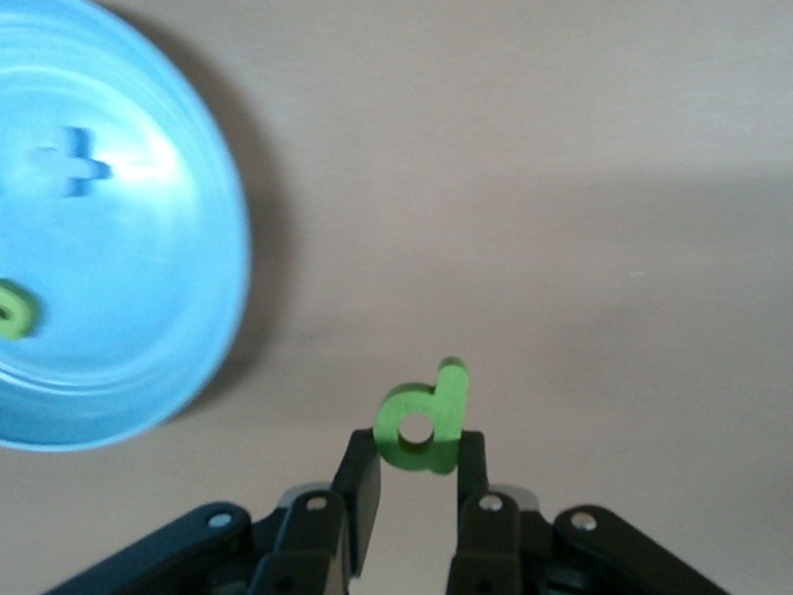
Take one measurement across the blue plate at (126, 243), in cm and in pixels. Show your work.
Physical size: about 17.4 cm
Opposite edges: (124, 24), (124, 438)
Size in the image = 438 - 24 = 414 px
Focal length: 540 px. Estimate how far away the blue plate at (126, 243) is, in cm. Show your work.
Distance from the camera = focal length * physical size / size in the image = 540 * 17.4 / 414 = 22.7 cm
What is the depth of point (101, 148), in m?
0.236
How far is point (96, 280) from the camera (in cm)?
24.9
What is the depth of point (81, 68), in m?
0.227
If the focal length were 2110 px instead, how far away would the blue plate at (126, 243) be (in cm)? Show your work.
Distance from the camera = focal length * physical size / size in the image = 2110 * 17.4 / 414 = 88.7 cm
